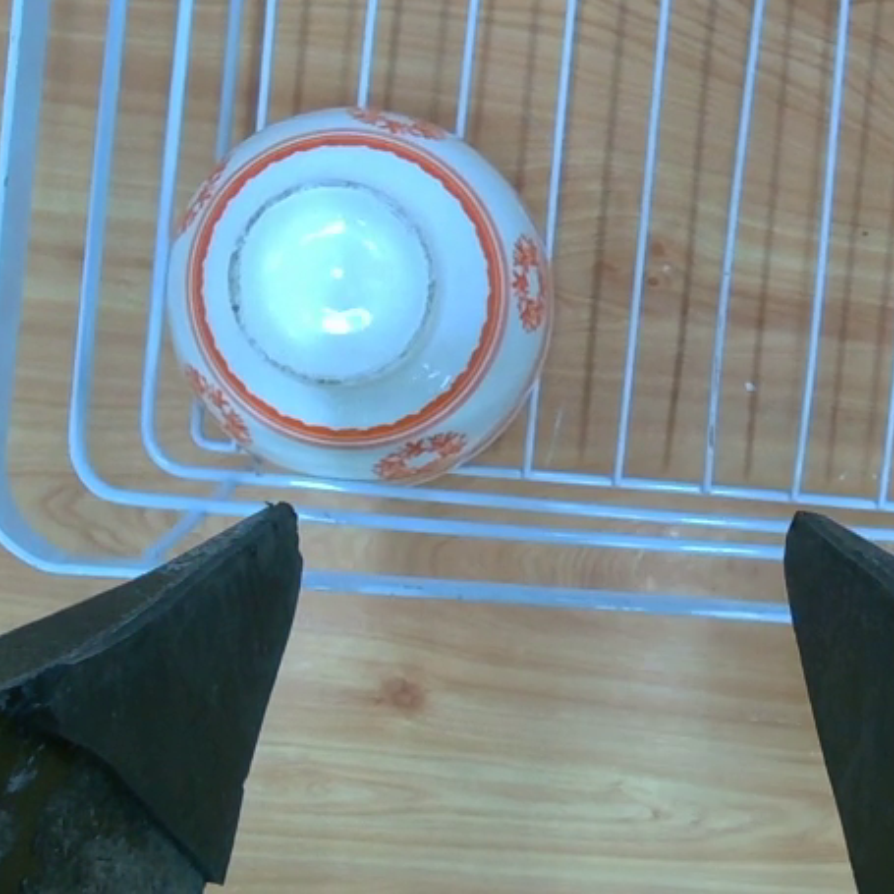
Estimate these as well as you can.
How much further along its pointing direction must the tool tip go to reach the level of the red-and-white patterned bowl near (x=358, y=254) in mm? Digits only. 76
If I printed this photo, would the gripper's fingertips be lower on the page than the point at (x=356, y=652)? no
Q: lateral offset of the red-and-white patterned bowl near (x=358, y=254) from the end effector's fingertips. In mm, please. left 44
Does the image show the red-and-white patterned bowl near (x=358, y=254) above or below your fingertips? above
